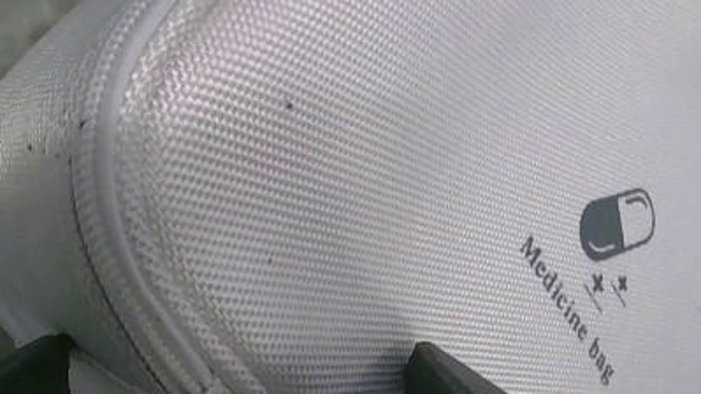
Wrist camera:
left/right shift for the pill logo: right: 4 inches
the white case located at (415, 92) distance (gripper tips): 3 inches
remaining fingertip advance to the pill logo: 2 inches
